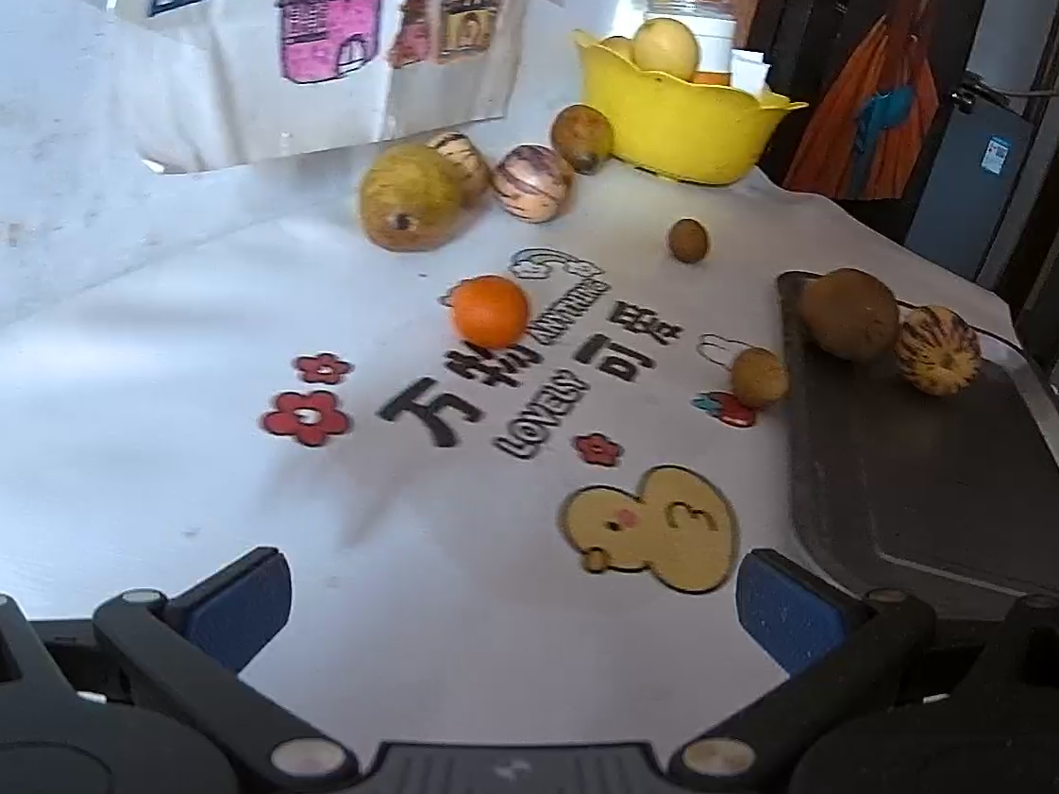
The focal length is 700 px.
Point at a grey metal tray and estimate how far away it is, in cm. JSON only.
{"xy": [950, 486], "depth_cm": 28.1}
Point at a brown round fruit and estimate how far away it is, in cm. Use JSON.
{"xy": [850, 312], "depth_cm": 34.5}
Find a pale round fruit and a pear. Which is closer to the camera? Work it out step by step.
Pale round fruit: pixel (664, 48), depth: about 48.6 cm
Pear: pixel (408, 196), depth: about 32.3 cm
Compare the depths: 32.3 < 48.6
Closer to the camera: pear
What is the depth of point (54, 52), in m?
0.20
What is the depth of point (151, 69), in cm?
24.2
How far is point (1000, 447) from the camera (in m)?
0.32
